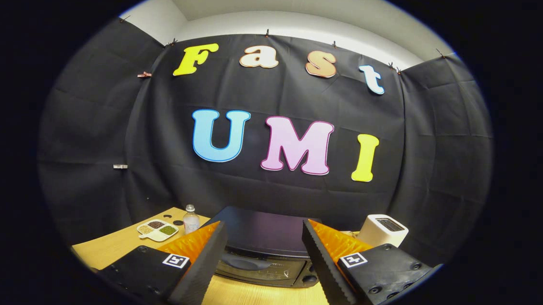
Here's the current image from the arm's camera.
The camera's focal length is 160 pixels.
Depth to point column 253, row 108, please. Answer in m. 0.812 m, roughly.
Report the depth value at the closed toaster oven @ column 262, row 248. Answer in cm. It's 26.9 cm away.
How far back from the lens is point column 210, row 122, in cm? It's about 79.5 cm away.
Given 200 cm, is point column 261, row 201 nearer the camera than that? yes
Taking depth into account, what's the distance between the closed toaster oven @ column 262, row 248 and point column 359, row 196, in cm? My estimate is 74.8 cm.
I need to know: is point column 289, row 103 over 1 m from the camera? no
